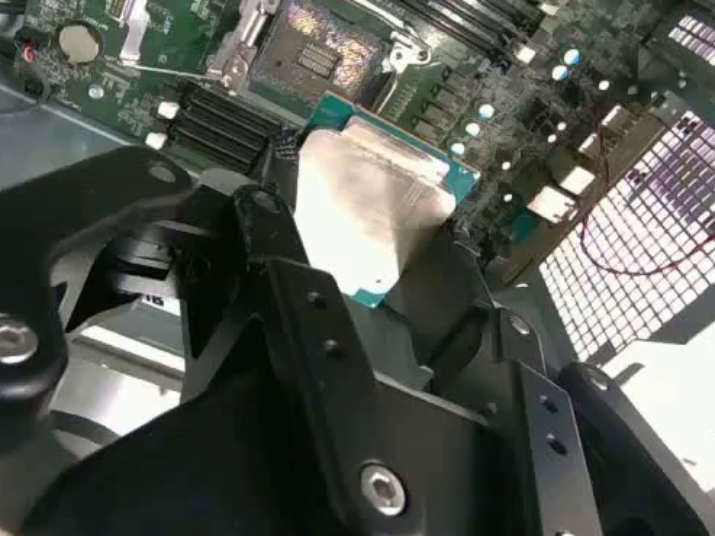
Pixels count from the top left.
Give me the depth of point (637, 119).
I'd say 306 mm.
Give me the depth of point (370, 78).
I'd say 300 mm.
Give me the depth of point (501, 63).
I'd say 289 mm.
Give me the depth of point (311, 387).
I'd say 70 mm.
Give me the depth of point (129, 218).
I'd say 88 mm.
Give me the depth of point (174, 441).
I'd say 65 mm.
